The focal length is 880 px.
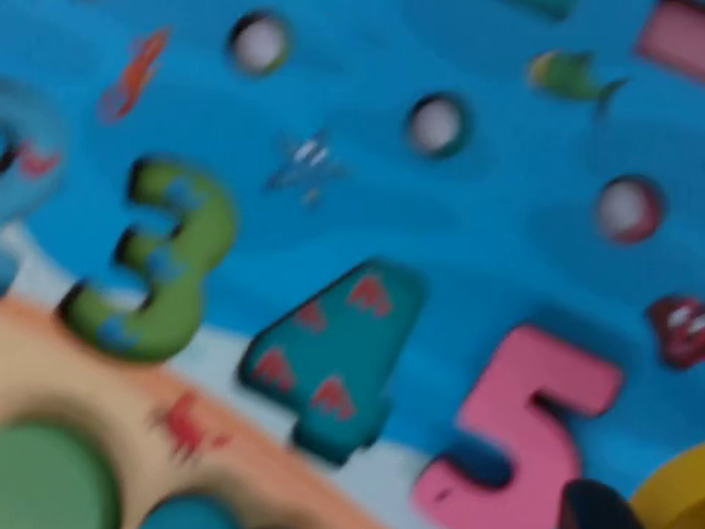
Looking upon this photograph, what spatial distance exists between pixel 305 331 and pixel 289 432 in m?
0.020

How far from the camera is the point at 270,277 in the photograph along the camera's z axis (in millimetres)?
177

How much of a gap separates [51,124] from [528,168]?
98mm

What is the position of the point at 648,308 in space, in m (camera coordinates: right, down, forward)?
(0.056, 0.008, 0.167)

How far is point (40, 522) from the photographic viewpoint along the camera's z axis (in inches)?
6.83

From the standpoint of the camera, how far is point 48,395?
182mm

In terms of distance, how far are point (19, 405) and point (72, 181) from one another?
4.8 centimetres

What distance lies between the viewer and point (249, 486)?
17.3 cm

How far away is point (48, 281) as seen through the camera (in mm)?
184

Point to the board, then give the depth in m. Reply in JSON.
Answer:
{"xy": [493, 233], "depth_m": 0.172}

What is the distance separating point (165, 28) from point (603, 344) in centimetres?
10.8

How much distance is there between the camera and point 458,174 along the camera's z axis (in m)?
0.174

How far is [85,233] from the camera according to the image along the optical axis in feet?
0.602

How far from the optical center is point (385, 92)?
0.581 feet

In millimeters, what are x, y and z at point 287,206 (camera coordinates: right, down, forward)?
(-13, -12, 178)
